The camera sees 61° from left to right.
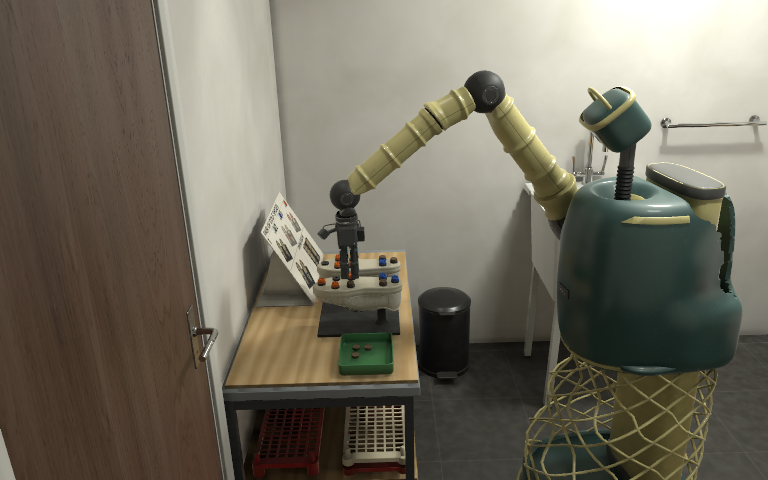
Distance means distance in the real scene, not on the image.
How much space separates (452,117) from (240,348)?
90.4cm

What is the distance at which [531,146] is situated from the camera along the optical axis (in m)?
1.86

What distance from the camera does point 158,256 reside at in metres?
1.32

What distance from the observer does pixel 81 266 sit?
3.223ft

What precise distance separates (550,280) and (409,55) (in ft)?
3.73

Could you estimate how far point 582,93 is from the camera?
9.598ft

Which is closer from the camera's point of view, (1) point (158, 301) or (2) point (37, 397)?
(2) point (37, 397)

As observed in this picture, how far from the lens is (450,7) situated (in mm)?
2783

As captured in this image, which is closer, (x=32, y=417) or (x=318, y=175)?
(x=32, y=417)

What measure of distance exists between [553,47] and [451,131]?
566 millimetres

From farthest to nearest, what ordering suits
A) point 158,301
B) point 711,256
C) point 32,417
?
1. point 711,256
2. point 158,301
3. point 32,417

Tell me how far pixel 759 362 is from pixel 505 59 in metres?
1.91

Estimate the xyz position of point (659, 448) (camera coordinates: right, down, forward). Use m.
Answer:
(0.830, 0.628, 1.976)

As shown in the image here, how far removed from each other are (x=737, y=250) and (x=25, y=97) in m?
3.25

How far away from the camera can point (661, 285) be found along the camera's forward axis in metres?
1.69

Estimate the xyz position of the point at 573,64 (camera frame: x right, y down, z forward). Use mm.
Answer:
(832, -770, 2878)

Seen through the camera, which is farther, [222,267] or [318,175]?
[318,175]

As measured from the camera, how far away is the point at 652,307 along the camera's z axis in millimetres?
1714

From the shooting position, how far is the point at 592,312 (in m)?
1.77

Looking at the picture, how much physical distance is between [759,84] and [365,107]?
1.76 metres

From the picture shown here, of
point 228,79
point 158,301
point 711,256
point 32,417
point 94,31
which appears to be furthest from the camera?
point 228,79

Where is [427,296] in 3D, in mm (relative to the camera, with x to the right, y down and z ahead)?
(204, 265, 3069)

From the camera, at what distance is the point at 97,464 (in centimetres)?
101.7
